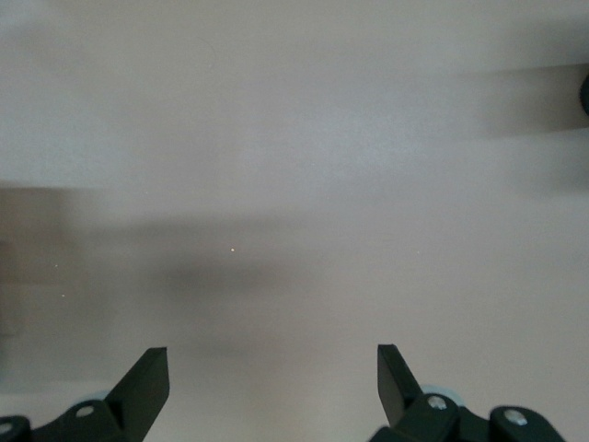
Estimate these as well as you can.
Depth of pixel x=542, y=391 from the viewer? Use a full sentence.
The scene depth at pixel x=542, y=391 is 24.1 inches.
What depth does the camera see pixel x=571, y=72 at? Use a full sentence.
The z-distance from the camera to pixel x=571, y=72 is 21.2 inches.
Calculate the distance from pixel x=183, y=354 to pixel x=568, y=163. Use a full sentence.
The real-world distance between pixel x=183, y=354 and pixel x=568, y=163 is approximately 28.1 inches.
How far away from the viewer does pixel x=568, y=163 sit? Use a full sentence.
Pixel x=568, y=163 lies at roughly 21.9 inches from the camera.
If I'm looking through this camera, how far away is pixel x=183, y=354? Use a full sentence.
The estimated depth of pixel x=183, y=354 from the camera is 24.7 inches.
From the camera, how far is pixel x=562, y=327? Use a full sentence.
Measured from the camera, pixel x=562, y=327 is 23.4 inches away.
